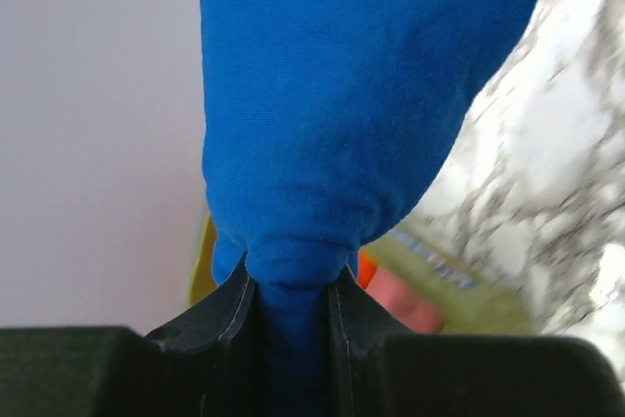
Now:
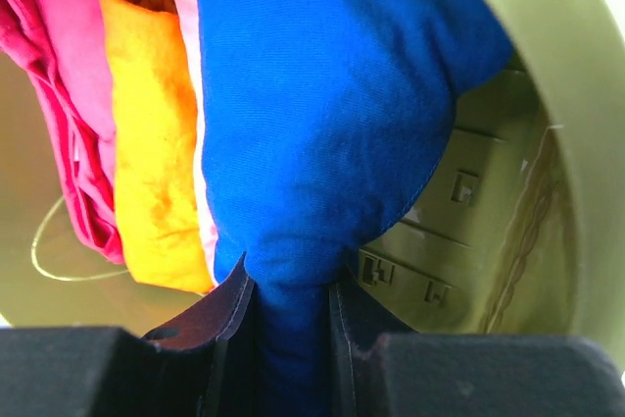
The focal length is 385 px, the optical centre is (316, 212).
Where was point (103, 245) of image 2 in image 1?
hidden
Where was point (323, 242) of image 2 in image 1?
moved
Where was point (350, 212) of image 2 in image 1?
moved
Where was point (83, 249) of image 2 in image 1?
hidden
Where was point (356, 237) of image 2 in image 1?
on the gripper
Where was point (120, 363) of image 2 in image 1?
on the gripper
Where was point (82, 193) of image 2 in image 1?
hidden
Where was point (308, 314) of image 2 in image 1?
on the gripper
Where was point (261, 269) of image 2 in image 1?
moved
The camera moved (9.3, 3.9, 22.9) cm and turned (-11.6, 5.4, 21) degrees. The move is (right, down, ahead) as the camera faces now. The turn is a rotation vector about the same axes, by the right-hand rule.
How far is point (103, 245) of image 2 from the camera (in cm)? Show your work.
In image 1: hidden, so can't triangulate
Estimated depth ≈ 34.1 cm
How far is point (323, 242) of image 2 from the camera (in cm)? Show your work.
In image 1: it moved, so can't triangulate
Estimated depth ≈ 10.1 cm
